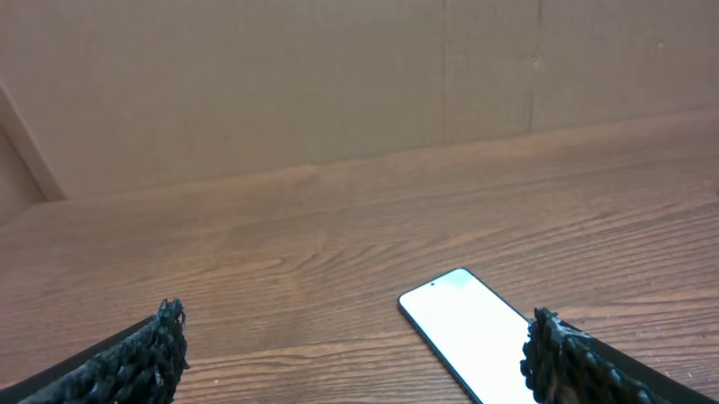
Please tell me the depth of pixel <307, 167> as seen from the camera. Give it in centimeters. Approximately 61.3cm.
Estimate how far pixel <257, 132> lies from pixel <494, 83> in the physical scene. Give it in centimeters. Approximately 39.1cm.
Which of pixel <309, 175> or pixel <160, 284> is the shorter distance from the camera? Pixel <160, 284>.
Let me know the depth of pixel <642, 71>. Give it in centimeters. Approximately 58.5cm.
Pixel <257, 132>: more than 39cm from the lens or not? Yep.
